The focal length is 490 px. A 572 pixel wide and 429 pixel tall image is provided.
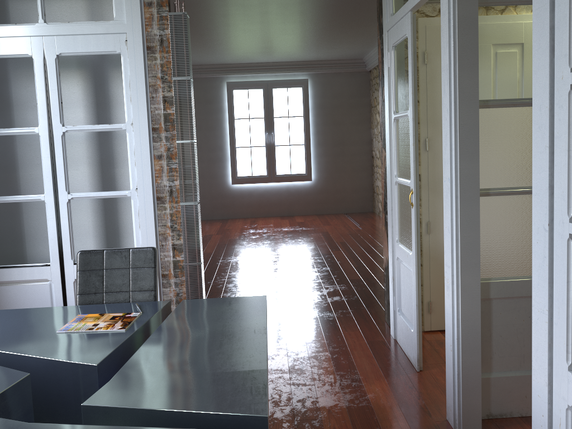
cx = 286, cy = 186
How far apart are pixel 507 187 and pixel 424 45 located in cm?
146

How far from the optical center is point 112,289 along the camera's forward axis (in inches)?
104

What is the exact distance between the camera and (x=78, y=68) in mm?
3463

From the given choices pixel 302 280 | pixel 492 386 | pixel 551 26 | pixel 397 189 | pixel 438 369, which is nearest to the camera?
pixel 551 26

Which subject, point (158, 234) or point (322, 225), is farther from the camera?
point (322, 225)

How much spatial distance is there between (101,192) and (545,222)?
8.54ft

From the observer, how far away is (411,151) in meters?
2.98

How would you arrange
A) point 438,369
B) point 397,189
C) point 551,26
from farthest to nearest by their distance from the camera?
1. point 397,189
2. point 438,369
3. point 551,26

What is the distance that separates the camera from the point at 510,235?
246 cm

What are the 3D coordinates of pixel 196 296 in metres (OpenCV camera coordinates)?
(-0.58, 0.72, 3.24)

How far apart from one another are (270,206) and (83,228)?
6.40 m

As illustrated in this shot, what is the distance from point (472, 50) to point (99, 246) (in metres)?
2.77

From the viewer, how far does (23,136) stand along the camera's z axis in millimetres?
3487

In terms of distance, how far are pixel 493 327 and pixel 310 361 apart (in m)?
1.26

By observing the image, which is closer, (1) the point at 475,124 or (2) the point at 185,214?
(1) the point at 475,124

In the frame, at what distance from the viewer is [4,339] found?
6.98 ft

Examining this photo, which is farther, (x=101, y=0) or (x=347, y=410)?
(x=101, y=0)

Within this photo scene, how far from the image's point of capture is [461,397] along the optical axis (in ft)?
7.93

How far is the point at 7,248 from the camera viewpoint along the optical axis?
11.6ft

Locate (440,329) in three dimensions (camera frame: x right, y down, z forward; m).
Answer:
(1.15, 1.06, 3.68)

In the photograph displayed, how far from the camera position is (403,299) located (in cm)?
337

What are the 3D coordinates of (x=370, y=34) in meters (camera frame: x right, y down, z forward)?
(1.26, -2.26, 7.37)

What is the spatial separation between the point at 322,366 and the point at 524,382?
1.20 m
